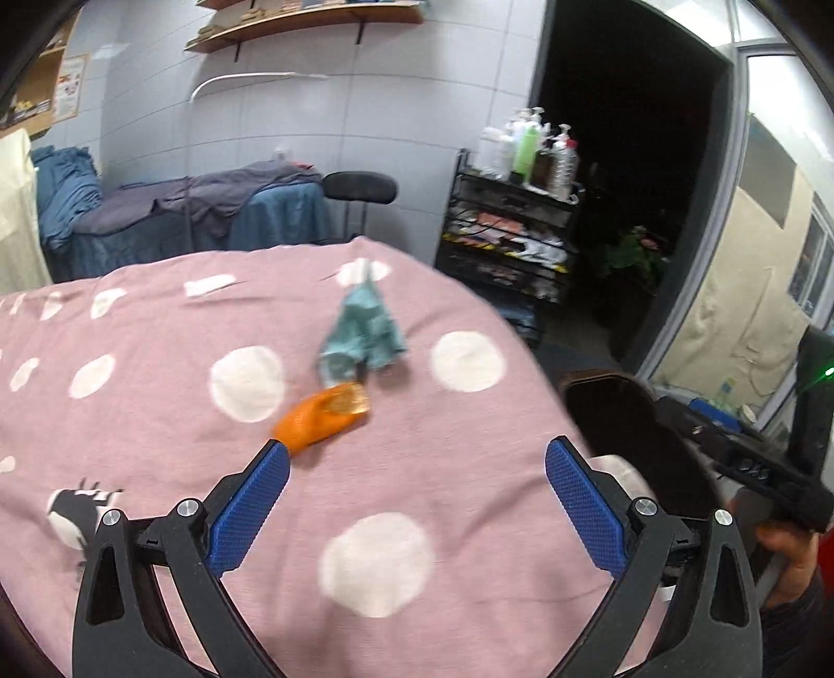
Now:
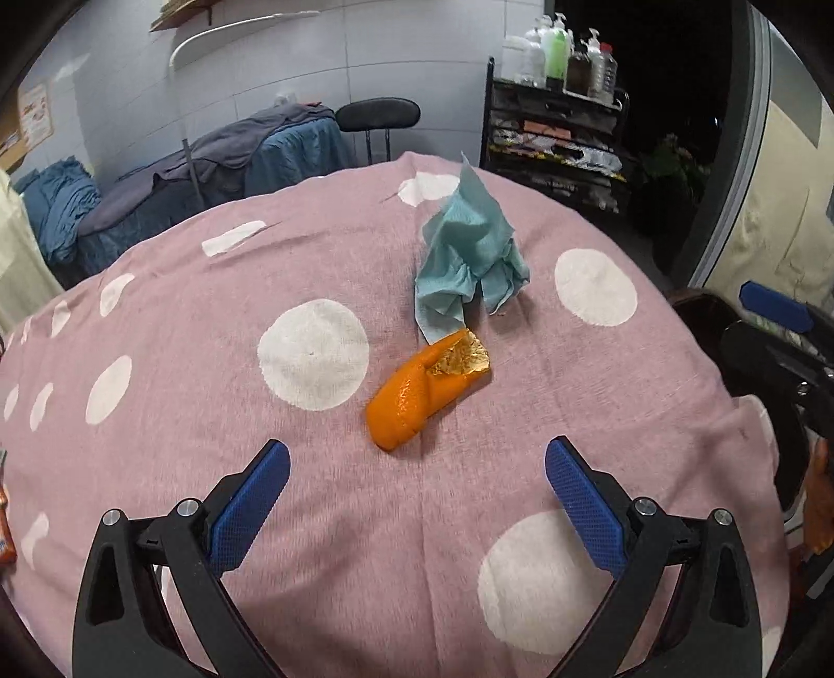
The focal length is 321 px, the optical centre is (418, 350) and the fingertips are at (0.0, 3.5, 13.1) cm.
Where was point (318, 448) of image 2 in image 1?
[238, 446]
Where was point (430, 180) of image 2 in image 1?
[365, 266]
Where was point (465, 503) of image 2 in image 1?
[329, 503]
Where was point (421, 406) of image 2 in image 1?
[309, 432]
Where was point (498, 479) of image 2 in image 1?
[356, 490]
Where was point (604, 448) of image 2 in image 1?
[438, 479]
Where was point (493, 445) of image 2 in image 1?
[358, 467]
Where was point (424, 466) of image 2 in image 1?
[307, 475]
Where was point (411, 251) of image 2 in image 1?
[329, 322]
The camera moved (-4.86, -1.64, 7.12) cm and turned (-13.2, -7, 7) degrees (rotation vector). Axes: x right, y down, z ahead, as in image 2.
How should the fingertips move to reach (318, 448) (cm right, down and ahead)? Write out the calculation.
Match in image 1: (238, 446)
Lens distortion: too large to triangulate
Estimated depth ~ 16.1 cm
Right of the camera ~ -5.4 cm
Down from the camera ~ 5.3 cm
Offset = (right, down, depth) - fingertips = (-5.4, 5.3, 16.1) - (0.0, 3.5, 13.1) = (-5.4, 1.8, 3.0) cm
Would the fingertips close on that exact spot? no
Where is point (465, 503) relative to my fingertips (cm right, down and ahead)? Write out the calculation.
Match in image 1: (329, 503)
Lens distortion: too large to triangulate
Estimated depth ~ 15.0 cm
Right of the camera ~ 2.4 cm
Down from the camera ~ 7.8 cm
Offset = (right, down, depth) - fingertips = (2.4, 7.8, 15.0) - (0.0, 3.5, 13.1) = (2.4, 4.3, 1.9) cm
Would the fingertips close on that exact spot? no
